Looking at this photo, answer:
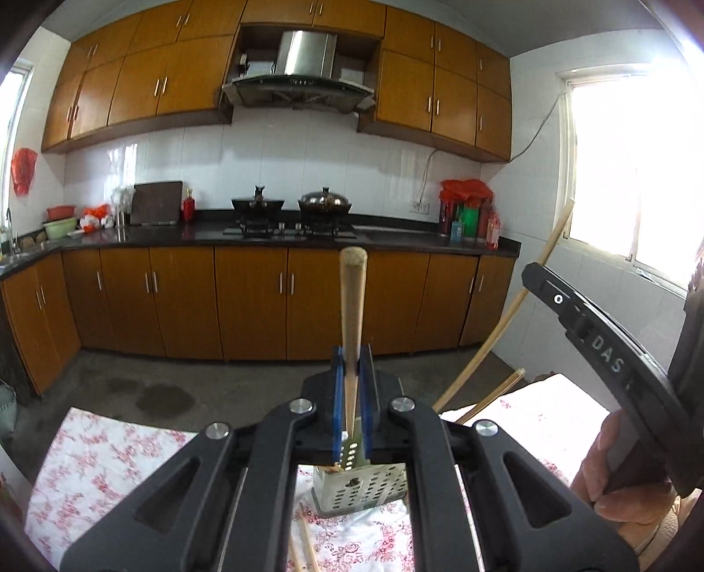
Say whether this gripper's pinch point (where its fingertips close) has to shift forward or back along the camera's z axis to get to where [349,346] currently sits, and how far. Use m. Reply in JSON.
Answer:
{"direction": "back", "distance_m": 0.027}

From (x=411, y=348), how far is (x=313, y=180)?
52.08 inches

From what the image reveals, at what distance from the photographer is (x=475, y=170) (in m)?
2.03

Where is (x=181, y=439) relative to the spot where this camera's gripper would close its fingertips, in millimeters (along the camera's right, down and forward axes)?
(-279, 217, 198)

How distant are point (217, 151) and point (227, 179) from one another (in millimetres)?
221

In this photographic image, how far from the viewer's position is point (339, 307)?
1487 millimetres

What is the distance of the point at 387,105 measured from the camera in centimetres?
135.0

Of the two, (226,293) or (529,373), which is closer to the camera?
(226,293)

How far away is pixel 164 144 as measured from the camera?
138.9 cm

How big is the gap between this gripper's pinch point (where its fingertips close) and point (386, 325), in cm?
150.5

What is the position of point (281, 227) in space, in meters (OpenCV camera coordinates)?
(-0.385, -0.333, 1.447)

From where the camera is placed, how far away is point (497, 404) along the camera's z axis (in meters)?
0.50

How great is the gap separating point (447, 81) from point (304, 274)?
5.270 feet

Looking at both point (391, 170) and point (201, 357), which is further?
point (391, 170)

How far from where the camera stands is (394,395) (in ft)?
0.28

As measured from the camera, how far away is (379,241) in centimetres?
149.9

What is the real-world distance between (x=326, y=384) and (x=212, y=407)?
137.1 centimetres

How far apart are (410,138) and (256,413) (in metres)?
1.98

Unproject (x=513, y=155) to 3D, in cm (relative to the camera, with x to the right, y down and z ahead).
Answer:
(125.8, -101.5, 162.7)

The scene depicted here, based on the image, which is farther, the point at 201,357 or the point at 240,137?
the point at 240,137

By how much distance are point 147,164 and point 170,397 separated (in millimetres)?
1594

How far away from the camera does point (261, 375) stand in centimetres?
144.3

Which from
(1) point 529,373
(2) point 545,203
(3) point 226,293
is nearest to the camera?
(3) point 226,293

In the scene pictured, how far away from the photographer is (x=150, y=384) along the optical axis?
45.05 inches

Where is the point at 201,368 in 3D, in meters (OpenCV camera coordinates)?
(-0.896, 0.491, 1.394)

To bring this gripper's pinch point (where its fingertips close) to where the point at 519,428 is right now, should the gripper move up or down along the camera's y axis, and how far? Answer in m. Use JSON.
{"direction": "down", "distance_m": 0.259}

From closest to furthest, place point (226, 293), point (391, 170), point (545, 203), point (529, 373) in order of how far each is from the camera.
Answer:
point (226, 293) < point (545, 203) < point (529, 373) < point (391, 170)
